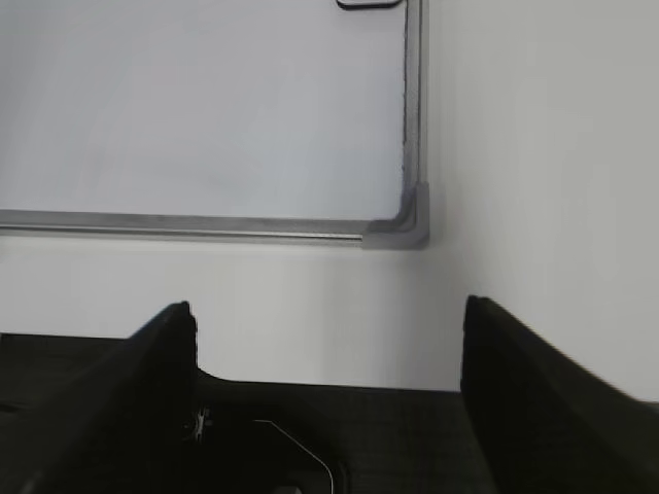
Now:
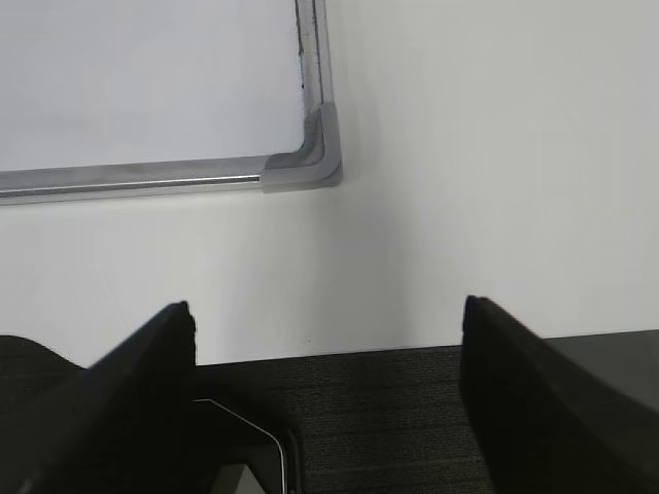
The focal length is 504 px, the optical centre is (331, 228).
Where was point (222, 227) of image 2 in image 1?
[328, 275]
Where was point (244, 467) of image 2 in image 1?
[296, 490]
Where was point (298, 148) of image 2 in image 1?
[394, 217]
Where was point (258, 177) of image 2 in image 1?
[361, 238]
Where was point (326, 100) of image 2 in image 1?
[422, 180]
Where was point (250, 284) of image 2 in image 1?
[346, 323]
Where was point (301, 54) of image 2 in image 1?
[404, 142]
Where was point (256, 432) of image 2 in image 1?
[310, 459]
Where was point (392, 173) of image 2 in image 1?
[471, 244]
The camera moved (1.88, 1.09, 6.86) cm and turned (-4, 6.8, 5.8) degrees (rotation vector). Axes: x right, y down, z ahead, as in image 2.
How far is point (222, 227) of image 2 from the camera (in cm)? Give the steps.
Same point in image 1: (328, 275)
Lens distortion: small
Corrected for the turn = (328, 275) rotated by (4, -6.8, -5.8) degrees = (271, 243)
Disparity in x = 271 - 222 = 49 px
Pixels from centre = 271 - 331 = -60 px
Depth = (focal length × move right - pixels from centre × move ahead) / disparity = (504 × 1.88 - (-60) × 6.86) / 49 = (947.52 - (-411.6)) / 49 = 1359.12 / 49 = 27.7 cm
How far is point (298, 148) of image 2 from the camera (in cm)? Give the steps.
Same point in image 1: (394, 217)
Lens distortion: small
Corrected for the turn = (394, 217) rotated by (4, -6.8, -5.8) degrees = (331, 179)
Disparity in x = 331 - 298 = 33 px
Pixels from centre = 331 - 331 = 0 px
Depth = (focal length × move right - pixels from centre × move ahead) / disparity = (504 × 1.88 - 0 × 6.86) / 33 = (947.52 - 0) / 33 = 947.52 / 33 = 28.7 cm
